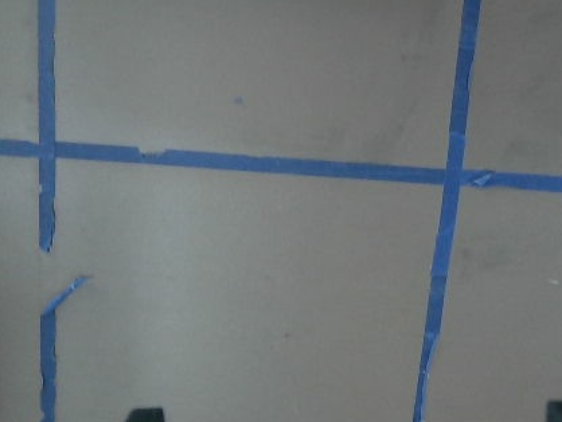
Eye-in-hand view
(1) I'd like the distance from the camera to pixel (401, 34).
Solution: 35.1 centimeters
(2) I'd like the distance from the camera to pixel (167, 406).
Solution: 40.9 centimeters
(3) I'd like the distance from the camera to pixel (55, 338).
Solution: 40.0 centimeters
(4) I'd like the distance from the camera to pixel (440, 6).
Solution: 34.7 centimeters
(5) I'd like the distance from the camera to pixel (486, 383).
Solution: 40.1 centimeters
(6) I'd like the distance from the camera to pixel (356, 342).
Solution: 39.6 centimeters
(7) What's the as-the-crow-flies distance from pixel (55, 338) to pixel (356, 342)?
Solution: 18.9 centimeters
